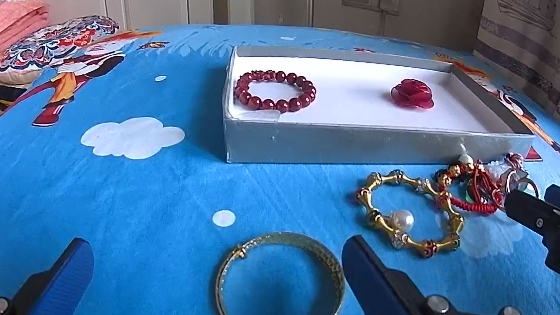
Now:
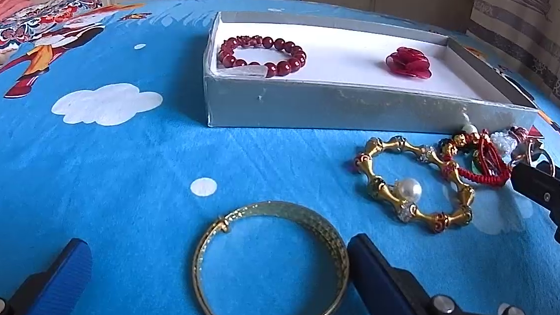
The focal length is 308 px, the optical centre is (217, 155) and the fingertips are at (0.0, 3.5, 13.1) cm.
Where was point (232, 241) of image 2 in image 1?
[248, 265]
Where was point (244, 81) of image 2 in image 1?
[259, 124]
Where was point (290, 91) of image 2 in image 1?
[300, 132]
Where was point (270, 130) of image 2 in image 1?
[282, 165]
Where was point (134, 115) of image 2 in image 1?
[160, 150]
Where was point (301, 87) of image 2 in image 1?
[309, 128]
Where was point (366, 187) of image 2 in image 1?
[364, 218]
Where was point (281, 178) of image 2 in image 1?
[291, 210]
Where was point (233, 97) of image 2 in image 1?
[249, 137]
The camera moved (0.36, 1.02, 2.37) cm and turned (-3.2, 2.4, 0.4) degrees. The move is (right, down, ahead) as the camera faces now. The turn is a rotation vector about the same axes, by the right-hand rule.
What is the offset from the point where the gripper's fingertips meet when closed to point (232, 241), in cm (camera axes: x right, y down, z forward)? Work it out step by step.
Match in image 1: (248, 265)
Lens distortion: small
Corrected for the turn = (248, 265) rotated by (3.2, -2.4, -0.4) degrees = (235, 245)
Parallax in y = 245 - 241 = 4 px, too small to triangulate
Depth ≈ 12.3 cm
Right of the camera = (x - centre x) * depth / focal length = (232 - 217) * 12.3 / 308 = 0.6 cm
Down from the camera = (y - centre y) * depth / focal length = (241 - 155) * 12.3 / 308 = 3.4 cm
From the fingertips = (right, down, depth) - fingertips = (0.6, 3.4, 12.3) - (0.0, 3.5, 13.1) = (0.6, -0.1, -0.8) cm
If I closed now, would that point be between the fingertips? yes
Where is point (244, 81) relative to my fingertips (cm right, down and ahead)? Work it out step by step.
Match in image 1: (259, 124)
Lens distortion: small
Corrected for the turn = (259, 124) rotated by (3.2, -2.4, -0.4) degrees = (246, 106)
Parallax in y = 106 - 81 = 25 px
Pixels from centre = 106 - 155 = -49 px
Depth = (focal length * move down - pixels from centre * move ahead) / parallax = (308 * 1.02 - (-49) * 2.37) / 25 = (314.16 - (-116.13)) / 25 = 430.29 / 25 = 17.2 cm
Right of the camera = (x - centre x) * depth / focal length = (244 - 217) * 17.2 / 308 = 1.5 cm
Down from the camera = (y - centre y) * depth / focal length = (81 - 155) * 17.2 / 308 = -4.1 cm
From the fingertips = (right, down, depth) - fingertips = (1.5, -4.1, 17.2) - (0.0, 3.5, 13.1) = (1.5, -7.6, 4.1) cm
If I closed now, would that point be between the fingertips? no
